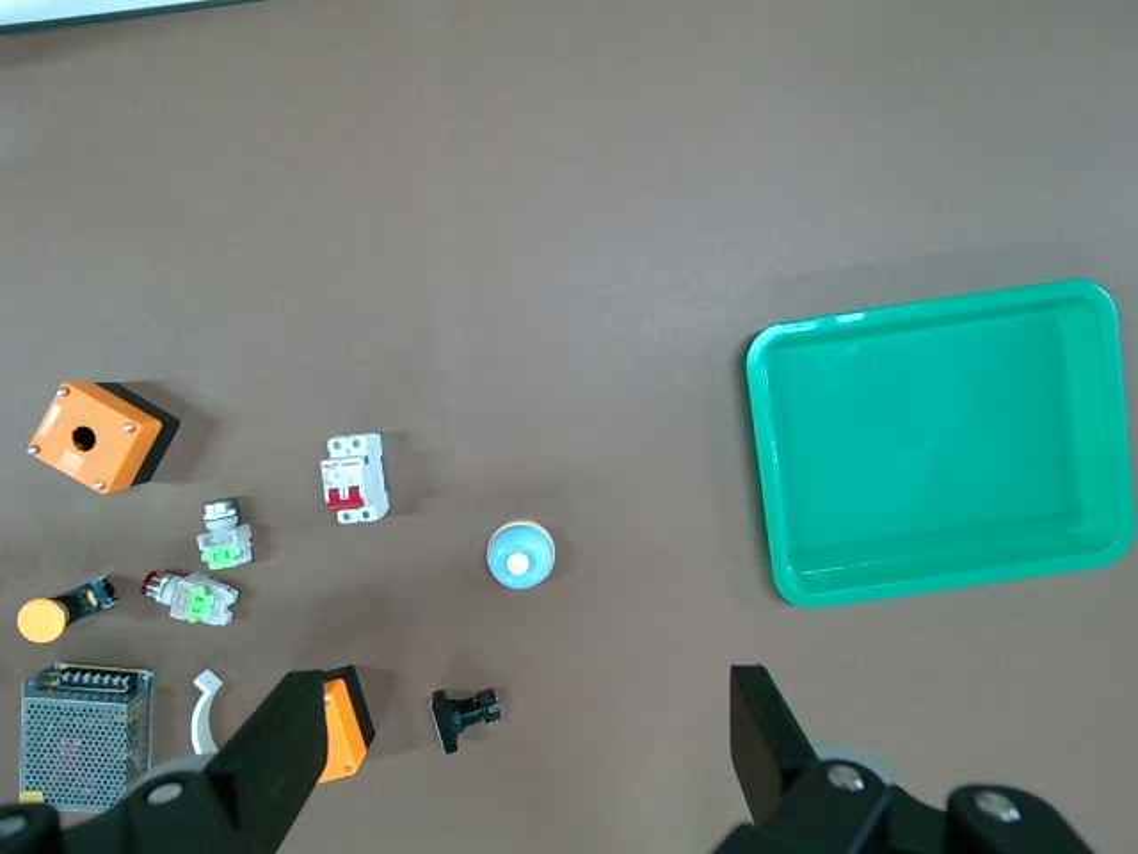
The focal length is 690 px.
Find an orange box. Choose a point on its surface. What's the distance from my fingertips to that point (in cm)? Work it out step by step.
Where the fingertips would meet: at (527, 680), depth ≈ 16.4 cm
Orange box: at (100, 435), depth ≈ 59.3 cm
Ahead = object depth − fingertip depth = 59.3 − 16.4 = 42.9 cm
Right of the fingertips ≈ -40.0 cm
Down from the fingertips ≈ -5.5 cm
Straight-line distance = √(ahead² + right² + down²) = √(42.9² + (-40.0)² + (-5.5)²) = 58.9 cm
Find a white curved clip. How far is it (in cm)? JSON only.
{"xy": [207, 684], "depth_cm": 66.6}
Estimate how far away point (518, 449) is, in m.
0.66
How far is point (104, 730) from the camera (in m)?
0.64
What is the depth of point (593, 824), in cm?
68.6
